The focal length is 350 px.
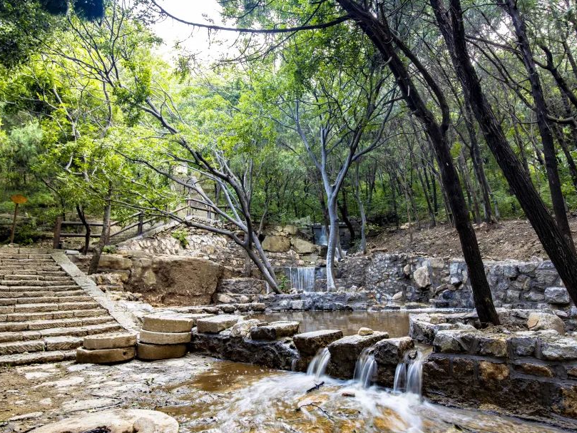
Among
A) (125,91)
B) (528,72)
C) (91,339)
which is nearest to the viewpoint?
(91,339)

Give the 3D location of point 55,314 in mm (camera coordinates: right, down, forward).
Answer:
(-4631, 1944, 7041)

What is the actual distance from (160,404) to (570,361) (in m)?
3.66

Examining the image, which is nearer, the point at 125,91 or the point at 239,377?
the point at 239,377

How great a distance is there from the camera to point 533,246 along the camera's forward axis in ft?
30.2

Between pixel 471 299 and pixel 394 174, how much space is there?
10.5 metres

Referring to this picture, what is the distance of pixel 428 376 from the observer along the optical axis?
11.4ft

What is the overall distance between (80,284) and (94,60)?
6.12 m

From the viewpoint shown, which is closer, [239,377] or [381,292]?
[239,377]

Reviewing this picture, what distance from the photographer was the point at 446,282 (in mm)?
10541

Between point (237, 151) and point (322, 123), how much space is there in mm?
3713

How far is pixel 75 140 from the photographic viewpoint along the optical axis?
1044 cm

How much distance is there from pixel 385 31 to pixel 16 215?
571 inches

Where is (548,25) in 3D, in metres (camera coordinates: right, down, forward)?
(6.35, -4.67, 8.39)

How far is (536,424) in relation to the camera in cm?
283

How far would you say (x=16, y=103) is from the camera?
11.4 metres

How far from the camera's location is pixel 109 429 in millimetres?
2248

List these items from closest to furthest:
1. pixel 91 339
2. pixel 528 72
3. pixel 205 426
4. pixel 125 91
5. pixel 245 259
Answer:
pixel 205 426 → pixel 91 339 → pixel 528 72 → pixel 125 91 → pixel 245 259

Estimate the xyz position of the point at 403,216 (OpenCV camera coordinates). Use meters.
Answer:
(7.26, -0.01, 21.99)

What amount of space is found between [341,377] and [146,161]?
7.91 meters

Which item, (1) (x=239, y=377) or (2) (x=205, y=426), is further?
(1) (x=239, y=377)

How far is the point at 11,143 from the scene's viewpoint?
37.6 feet

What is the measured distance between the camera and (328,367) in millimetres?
4292
